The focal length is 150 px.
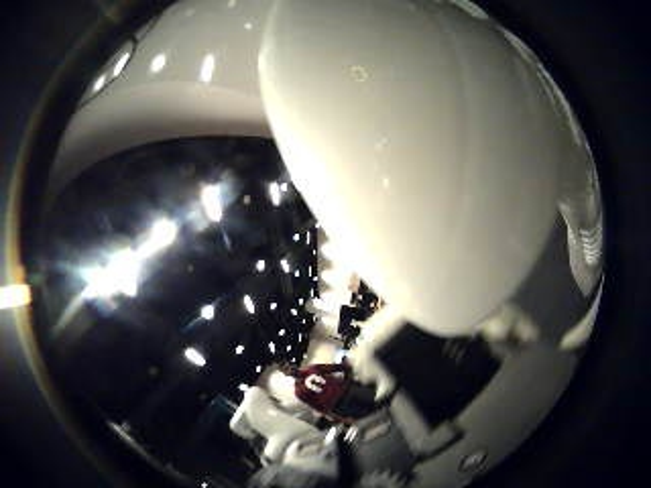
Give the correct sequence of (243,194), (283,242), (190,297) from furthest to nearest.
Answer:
(283,242)
(243,194)
(190,297)

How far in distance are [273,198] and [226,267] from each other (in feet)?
7.165

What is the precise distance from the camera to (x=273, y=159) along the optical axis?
399.6 cm

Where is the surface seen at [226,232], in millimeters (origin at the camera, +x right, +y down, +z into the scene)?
(-2231, -169, 3150)

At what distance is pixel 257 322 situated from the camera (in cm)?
424.5

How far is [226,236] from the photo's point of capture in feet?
10.367

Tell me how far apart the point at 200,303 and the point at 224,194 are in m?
2.513

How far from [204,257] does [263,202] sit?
6.830ft

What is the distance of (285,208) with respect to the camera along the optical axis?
4843 mm

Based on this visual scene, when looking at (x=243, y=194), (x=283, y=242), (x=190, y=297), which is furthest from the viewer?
(x=283, y=242)

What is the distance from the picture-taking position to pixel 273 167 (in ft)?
13.372

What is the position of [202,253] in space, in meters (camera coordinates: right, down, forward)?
(-2.549, 0.271, 2.672)

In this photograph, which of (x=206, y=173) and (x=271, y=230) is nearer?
(x=206, y=173)

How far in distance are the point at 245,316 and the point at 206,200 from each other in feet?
10.789

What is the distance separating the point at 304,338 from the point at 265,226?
5.986 m

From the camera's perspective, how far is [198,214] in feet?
8.221

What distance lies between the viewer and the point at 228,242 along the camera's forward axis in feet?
10.576

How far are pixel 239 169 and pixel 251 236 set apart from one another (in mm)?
1717

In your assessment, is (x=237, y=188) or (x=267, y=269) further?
(x=267, y=269)

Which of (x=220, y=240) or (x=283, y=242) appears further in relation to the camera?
(x=283, y=242)

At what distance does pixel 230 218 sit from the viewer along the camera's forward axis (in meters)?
3.198

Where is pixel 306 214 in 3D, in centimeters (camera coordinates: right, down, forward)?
(-70.8, -99.9, 589.8)

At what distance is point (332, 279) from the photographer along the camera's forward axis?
680.3cm
